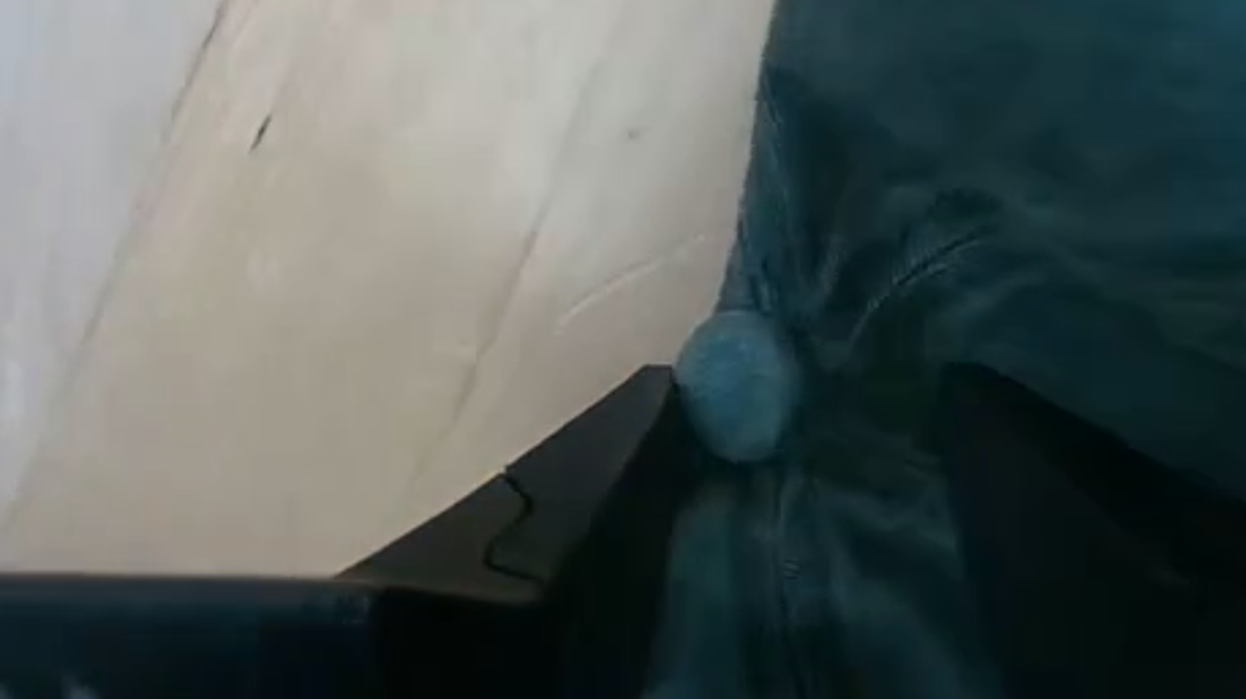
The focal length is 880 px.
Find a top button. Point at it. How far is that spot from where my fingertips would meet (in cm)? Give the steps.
Where the fingertips would meet: at (784, 407), depth ≈ 11.0 cm
Top button: at (735, 379), depth ≈ 9.9 cm
Forward = object depth - fingertip depth = 9.9 - 11.0 = -1.1 cm
Right of the fingertips ≈ -0.6 cm
Down from the fingertips ≈ -0.5 cm
Total distance = sqrt(forward^2 + right^2 + down^2) = sqrt((-1.1)^2 + (-0.6)^2 + (-0.5)^2) = 1.3 cm
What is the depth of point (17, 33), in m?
0.11
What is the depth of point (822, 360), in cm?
10.3
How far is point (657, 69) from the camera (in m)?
0.11
